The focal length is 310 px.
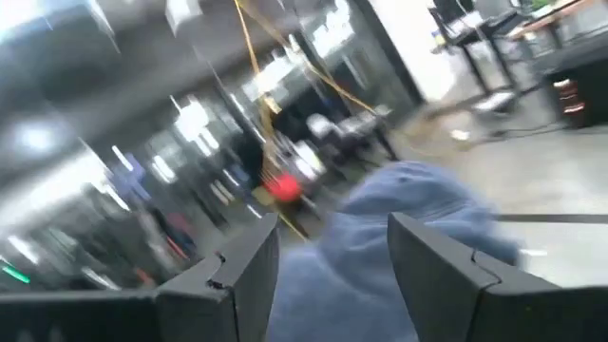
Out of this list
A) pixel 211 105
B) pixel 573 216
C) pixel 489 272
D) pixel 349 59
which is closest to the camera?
pixel 489 272

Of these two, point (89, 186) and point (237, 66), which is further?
point (237, 66)

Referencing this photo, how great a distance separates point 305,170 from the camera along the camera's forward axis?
271.0cm

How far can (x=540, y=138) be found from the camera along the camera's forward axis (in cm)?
260.2

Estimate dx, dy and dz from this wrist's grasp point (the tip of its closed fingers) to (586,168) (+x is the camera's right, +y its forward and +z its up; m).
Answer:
(1.773, 1.847, 0.035)

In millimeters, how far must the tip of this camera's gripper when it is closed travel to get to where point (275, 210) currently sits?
2870

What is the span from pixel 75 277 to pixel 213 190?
162.0 cm

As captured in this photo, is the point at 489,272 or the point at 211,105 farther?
the point at 211,105

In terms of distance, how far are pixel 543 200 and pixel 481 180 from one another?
2.169 feet

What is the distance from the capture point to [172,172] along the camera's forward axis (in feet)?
11.875

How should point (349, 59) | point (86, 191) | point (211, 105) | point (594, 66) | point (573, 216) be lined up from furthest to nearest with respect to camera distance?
1. point (349, 59)
2. point (211, 105)
3. point (86, 191)
4. point (594, 66)
5. point (573, 216)

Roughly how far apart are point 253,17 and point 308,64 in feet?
3.111

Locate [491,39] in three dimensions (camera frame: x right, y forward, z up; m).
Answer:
(1.886, 3.149, 1.364)

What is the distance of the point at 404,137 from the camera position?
4817 mm

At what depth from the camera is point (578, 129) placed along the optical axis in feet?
7.761

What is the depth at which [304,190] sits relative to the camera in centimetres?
285.6

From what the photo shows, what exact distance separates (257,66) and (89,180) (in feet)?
7.823

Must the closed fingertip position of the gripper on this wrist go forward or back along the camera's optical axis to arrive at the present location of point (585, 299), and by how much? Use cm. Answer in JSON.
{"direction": "back", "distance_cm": 7.1}

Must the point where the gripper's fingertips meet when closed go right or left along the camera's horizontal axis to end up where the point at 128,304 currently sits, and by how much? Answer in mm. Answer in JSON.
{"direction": "left", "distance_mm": 31}

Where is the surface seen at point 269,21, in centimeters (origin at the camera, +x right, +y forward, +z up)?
(-54.2, 415.3, 203.5)

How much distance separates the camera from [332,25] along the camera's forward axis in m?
4.536

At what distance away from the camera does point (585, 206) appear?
1704 mm

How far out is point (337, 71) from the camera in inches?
180.96

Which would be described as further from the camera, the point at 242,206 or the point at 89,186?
the point at 242,206

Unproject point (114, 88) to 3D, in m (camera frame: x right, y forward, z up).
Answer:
(-2.081, 3.252, 0.880)

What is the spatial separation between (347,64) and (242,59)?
62.88 inches

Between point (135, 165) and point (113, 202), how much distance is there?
0.457 meters
